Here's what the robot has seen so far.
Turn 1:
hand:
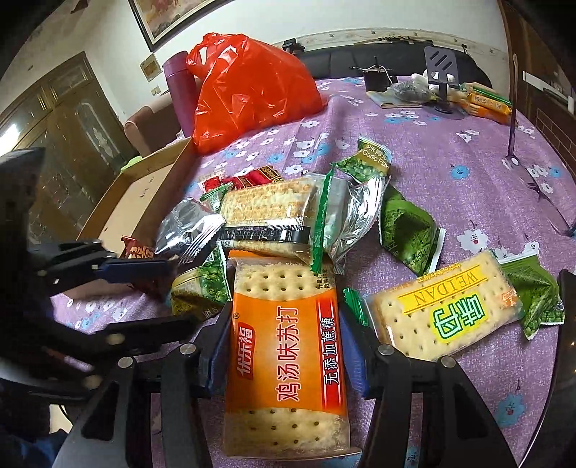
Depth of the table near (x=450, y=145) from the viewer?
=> 18.8 centimeters
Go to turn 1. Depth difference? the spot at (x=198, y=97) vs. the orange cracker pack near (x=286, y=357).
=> 28.6 centimeters
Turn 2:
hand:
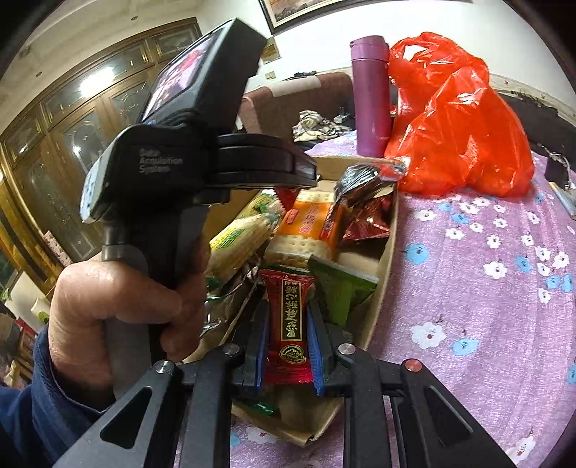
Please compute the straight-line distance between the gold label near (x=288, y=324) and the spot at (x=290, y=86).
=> 146.1 centimeters
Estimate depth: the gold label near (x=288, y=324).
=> 11.2 centimeters
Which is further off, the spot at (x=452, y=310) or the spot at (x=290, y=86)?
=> the spot at (x=290, y=86)
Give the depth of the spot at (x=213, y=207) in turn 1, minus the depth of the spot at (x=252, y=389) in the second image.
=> 13.9 centimeters
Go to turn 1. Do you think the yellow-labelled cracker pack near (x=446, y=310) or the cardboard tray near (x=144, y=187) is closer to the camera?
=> the yellow-labelled cracker pack
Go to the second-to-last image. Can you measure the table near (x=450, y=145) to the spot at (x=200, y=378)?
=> 31.3 centimeters
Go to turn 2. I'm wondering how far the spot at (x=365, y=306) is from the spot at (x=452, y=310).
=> 7.5 centimeters
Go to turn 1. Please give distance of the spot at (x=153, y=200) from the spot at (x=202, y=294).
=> 17.2 centimeters
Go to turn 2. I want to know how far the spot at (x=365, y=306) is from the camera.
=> 15.8 centimeters
